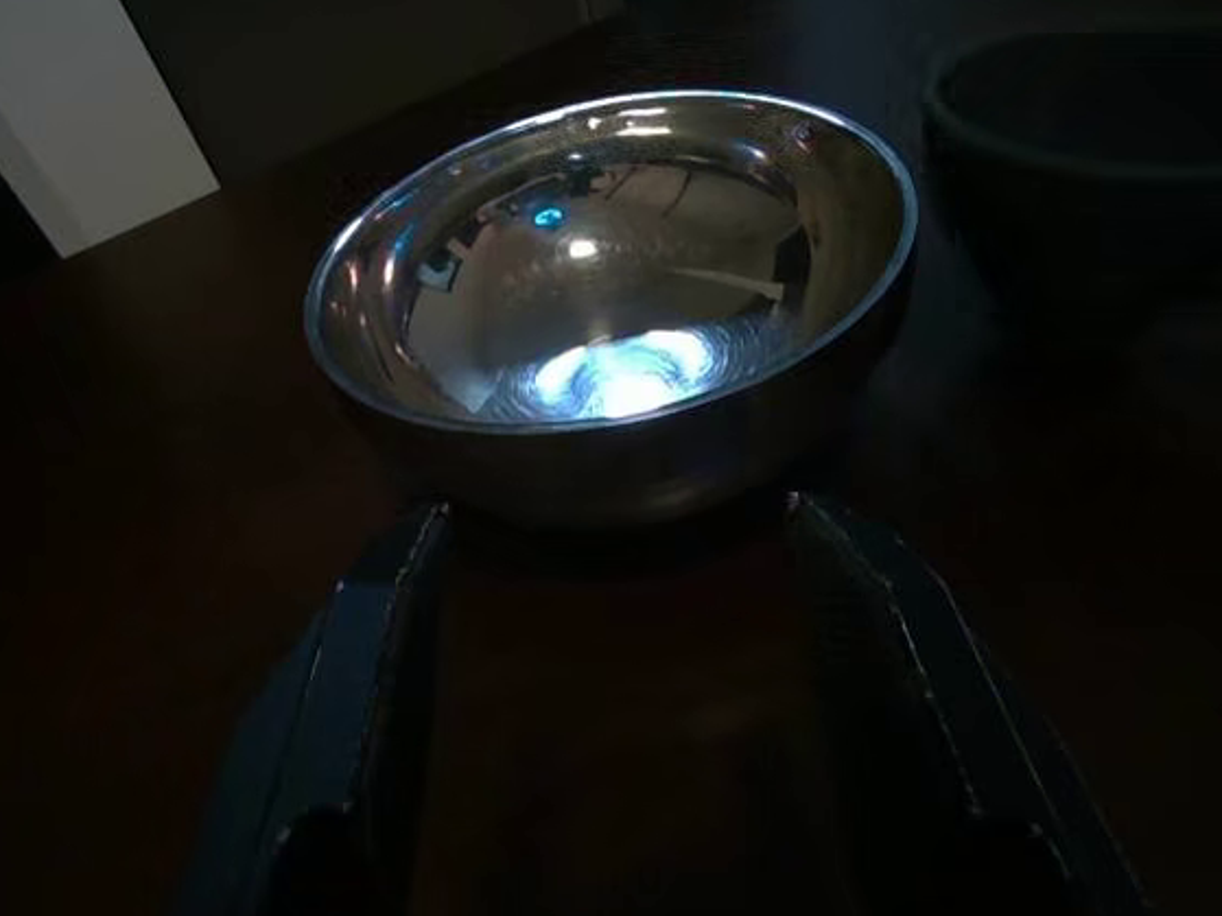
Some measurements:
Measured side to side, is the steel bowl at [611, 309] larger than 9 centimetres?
yes
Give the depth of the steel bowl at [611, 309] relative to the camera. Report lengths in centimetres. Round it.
29 centimetres
